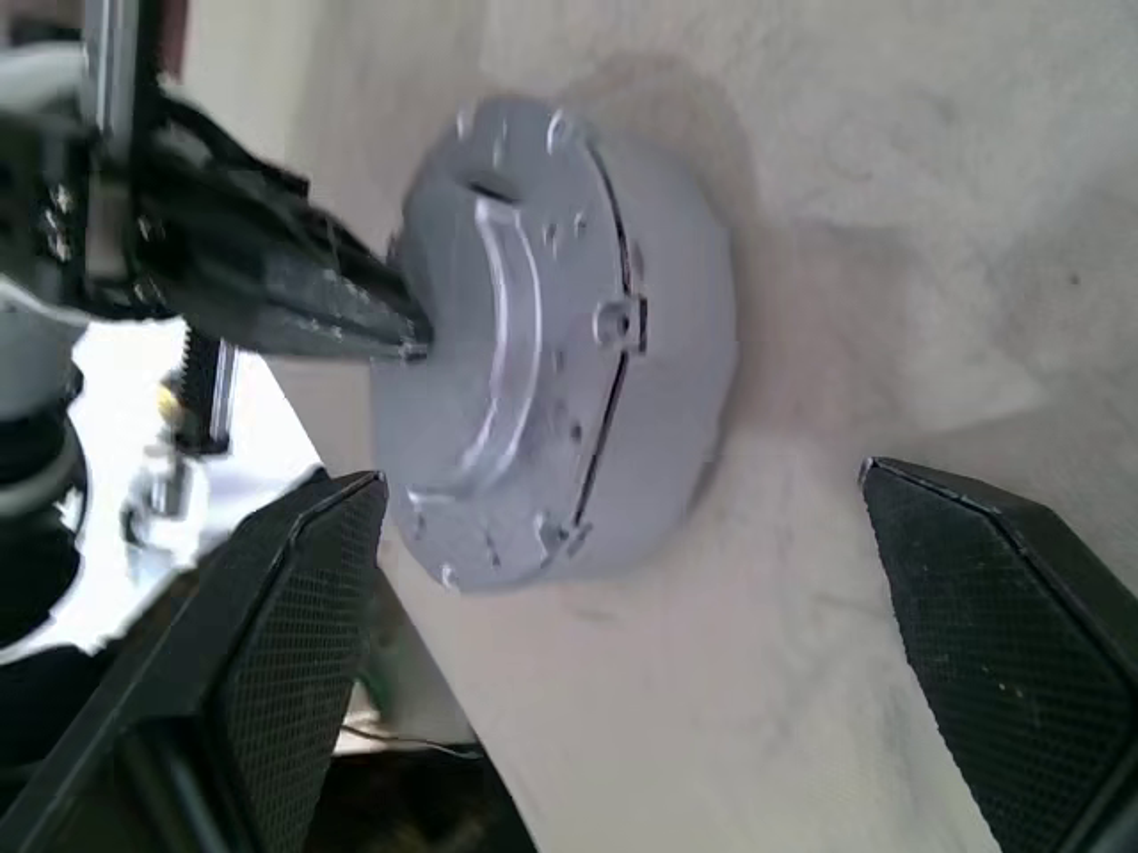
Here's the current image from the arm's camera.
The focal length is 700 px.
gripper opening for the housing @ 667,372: 54 mm
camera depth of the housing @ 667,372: 106 mm
